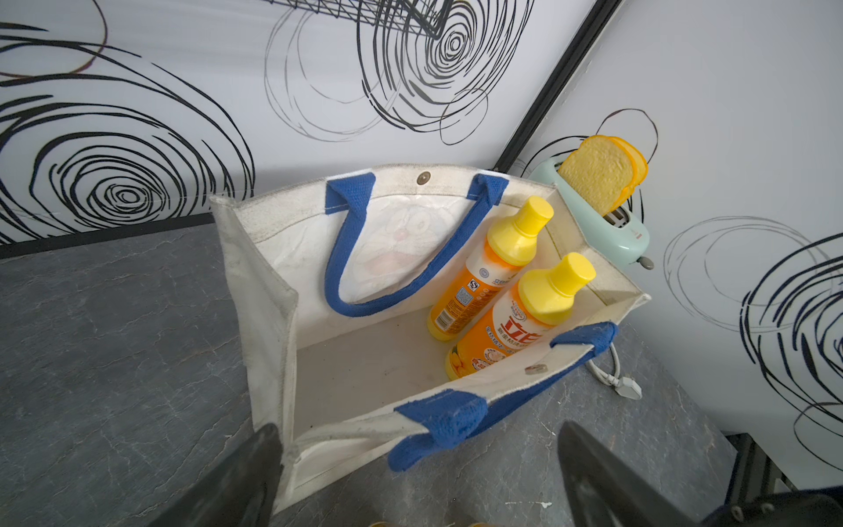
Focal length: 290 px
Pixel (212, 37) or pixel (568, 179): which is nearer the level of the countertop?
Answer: Pixel (568, 179).
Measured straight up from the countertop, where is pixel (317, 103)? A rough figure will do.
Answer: Approx. 132 mm.
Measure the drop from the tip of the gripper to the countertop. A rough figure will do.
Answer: Approx. 276 mm.
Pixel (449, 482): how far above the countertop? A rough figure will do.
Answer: Approx. 0 mm.
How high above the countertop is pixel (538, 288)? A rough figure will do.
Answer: Approx. 204 mm.
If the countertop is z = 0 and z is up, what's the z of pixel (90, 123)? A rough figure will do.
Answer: Approx. 106 mm.
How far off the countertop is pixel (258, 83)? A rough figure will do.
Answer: Approx. 153 mm.
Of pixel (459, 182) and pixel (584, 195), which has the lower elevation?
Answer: Pixel (584, 195).
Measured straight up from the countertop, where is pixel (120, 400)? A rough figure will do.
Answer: Approx. 0 mm.
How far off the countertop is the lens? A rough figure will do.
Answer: Approx. 376 mm.
